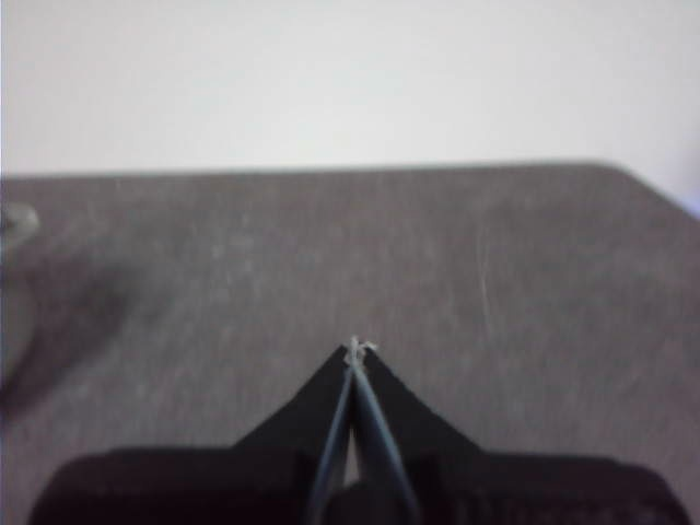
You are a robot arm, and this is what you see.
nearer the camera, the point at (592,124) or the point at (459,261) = point at (459,261)
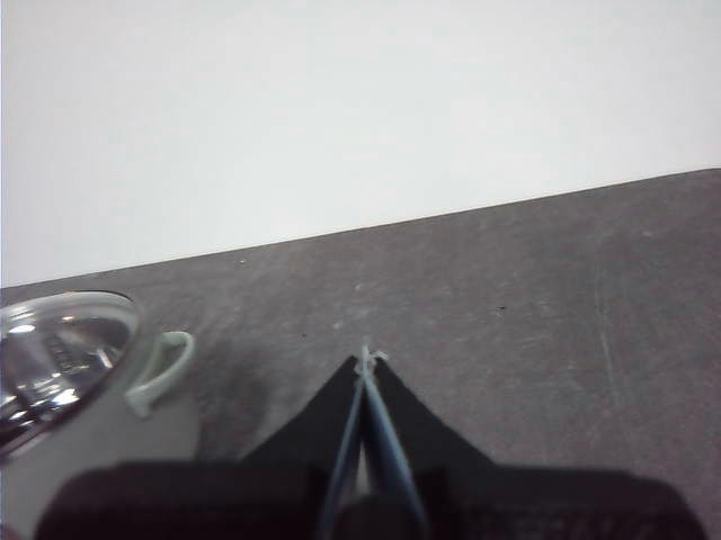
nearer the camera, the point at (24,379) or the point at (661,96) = point at (24,379)
